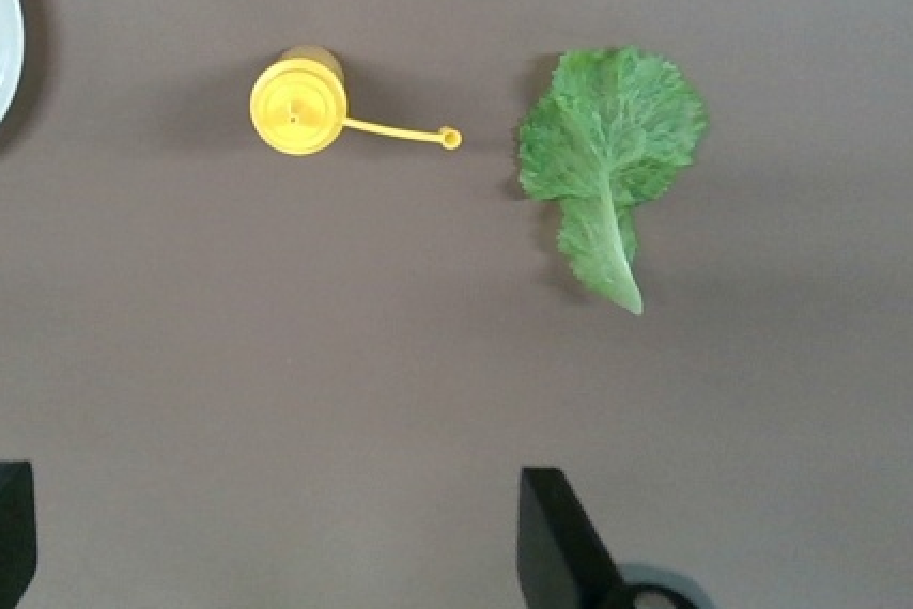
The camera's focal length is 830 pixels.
**Question:** how far ahead along the gripper direction is the leaf at column 616, row 127
Report lengths in inches. Just the number.
**Answer:** 14.6

**Question:** how much do we translate the arm in the plane perpendicular to the gripper's axis to target the leaf at column 616, row 127
Report lengths in inches.
**Answer:** 7.5 right, then 2.1 up

